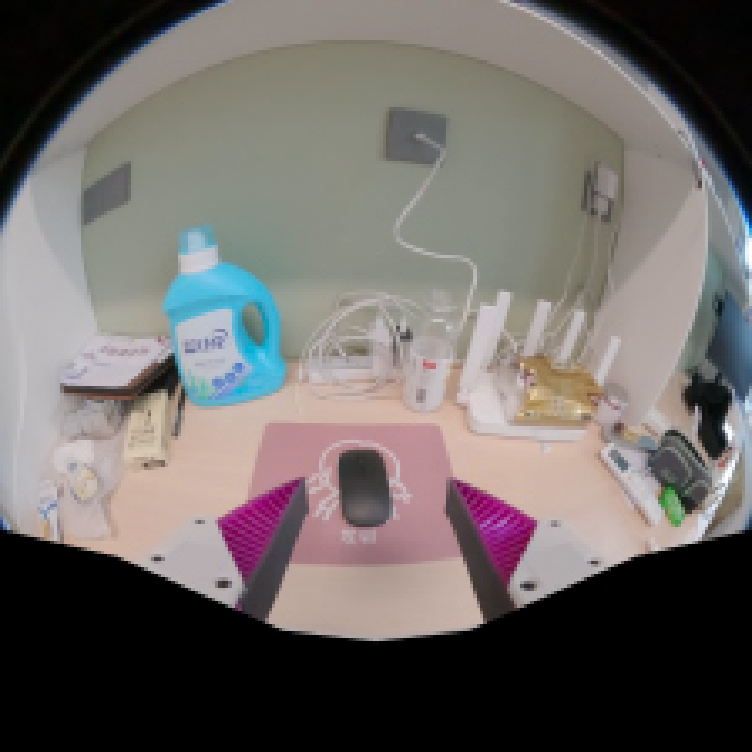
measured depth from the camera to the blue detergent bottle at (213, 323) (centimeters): 35
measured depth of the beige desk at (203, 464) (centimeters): 34
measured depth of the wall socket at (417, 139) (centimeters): 32
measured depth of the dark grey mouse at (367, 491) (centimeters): 32
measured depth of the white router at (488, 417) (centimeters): 41
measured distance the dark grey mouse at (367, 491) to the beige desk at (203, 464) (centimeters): 23
